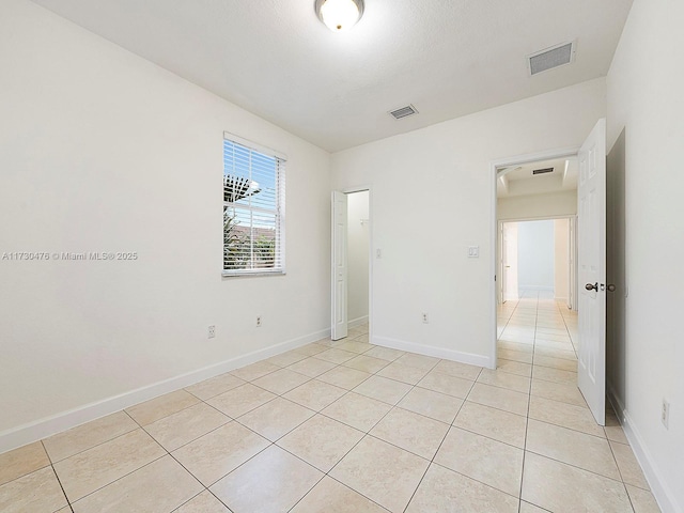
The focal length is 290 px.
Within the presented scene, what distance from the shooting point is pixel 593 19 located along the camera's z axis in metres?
1.88

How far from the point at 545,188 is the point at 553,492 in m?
6.19

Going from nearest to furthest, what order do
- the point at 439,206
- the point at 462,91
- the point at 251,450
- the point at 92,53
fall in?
the point at 251,450, the point at 92,53, the point at 462,91, the point at 439,206

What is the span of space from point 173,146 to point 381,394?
2.78 m

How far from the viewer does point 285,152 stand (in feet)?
11.8

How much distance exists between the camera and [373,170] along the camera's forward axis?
12.7 ft

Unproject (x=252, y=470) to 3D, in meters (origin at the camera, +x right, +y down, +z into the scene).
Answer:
(-0.48, 1.15, 1.54)

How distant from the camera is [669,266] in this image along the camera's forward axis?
4.17 feet

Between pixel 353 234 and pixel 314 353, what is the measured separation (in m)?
2.14

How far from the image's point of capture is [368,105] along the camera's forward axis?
2963 mm

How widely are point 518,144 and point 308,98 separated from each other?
2.15 m

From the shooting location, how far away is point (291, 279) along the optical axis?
367 cm

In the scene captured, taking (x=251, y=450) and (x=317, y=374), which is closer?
(x=251, y=450)

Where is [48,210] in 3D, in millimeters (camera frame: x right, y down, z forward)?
(-1911, -303, 1866)

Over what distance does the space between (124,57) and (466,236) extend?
11.3ft

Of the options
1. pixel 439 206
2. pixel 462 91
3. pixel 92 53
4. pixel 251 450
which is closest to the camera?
pixel 251 450

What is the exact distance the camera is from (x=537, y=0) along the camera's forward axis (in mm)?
1745

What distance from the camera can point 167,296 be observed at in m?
2.46

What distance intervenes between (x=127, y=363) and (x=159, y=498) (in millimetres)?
1196

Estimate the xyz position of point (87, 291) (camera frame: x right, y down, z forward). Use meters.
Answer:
(-1.79, 0.24, 2.01)

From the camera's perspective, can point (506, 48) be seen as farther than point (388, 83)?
No

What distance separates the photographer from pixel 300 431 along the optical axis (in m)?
1.90

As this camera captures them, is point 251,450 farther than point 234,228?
No
